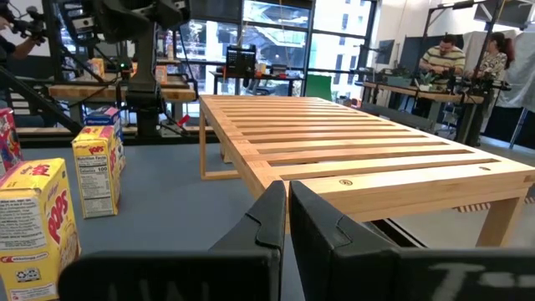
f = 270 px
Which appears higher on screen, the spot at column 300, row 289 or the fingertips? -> The fingertips.
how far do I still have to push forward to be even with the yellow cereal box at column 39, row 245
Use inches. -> 2.2 inches.
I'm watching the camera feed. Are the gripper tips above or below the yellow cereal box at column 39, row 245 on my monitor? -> Above.
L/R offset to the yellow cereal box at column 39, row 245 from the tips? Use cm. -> 17.0 centimetres left.
